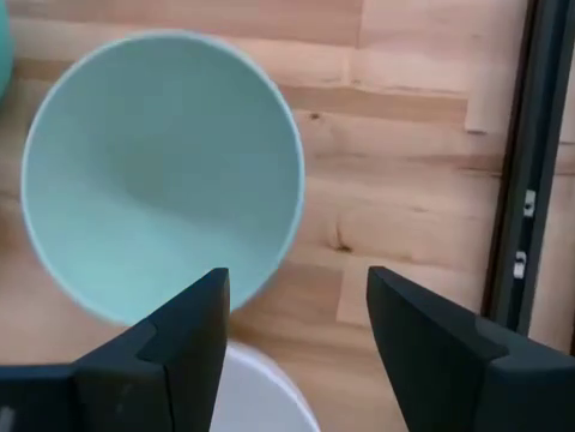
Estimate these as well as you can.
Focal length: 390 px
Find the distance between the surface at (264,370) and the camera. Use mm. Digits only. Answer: 195
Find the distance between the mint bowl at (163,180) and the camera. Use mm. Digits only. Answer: 267
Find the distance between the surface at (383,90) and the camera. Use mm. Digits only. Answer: 263
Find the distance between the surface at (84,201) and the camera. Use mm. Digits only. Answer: 230
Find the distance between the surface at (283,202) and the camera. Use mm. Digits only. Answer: 208
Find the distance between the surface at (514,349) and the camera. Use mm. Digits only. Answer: 65
